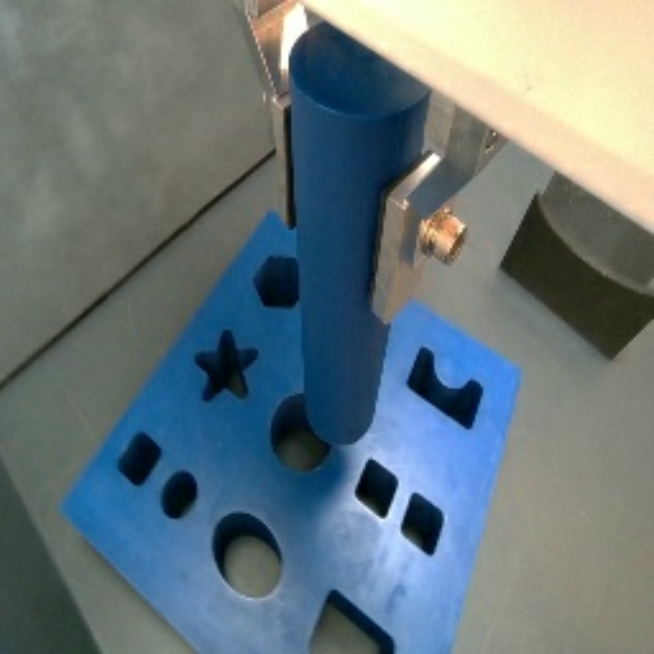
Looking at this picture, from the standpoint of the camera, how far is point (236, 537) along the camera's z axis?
0.283 m

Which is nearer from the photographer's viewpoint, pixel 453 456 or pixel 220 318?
pixel 453 456

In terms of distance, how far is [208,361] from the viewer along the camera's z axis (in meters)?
0.295

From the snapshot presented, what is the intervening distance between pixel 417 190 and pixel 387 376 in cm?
19.2

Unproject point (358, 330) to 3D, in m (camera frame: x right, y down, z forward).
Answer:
(0.015, 0.000, 0.147)

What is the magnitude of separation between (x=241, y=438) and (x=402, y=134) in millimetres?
198

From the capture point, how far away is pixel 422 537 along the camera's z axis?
283 mm

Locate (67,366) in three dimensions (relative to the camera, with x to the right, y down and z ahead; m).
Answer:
(-0.210, 0.023, 0.332)

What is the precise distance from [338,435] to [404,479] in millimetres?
85

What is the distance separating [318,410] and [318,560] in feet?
0.290

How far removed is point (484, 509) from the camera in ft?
0.829

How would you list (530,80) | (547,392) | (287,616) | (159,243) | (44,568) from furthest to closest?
1. (159,243)
2. (547,392)
3. (44,568)
4. (287,616)
5. (530,80)

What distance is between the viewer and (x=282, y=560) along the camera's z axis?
0.768ft

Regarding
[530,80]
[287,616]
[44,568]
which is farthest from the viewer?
[44,568]

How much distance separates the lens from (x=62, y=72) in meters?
0.324

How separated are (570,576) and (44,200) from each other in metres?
0.459

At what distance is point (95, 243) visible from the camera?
349 millimetres

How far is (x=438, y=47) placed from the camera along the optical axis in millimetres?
61

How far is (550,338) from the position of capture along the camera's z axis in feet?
1.215

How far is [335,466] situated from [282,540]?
4.8 centimetres

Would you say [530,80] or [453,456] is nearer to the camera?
[530,80]

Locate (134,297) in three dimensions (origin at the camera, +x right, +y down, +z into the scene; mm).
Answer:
(-169, -22, 364)

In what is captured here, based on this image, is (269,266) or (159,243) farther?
(159,243)
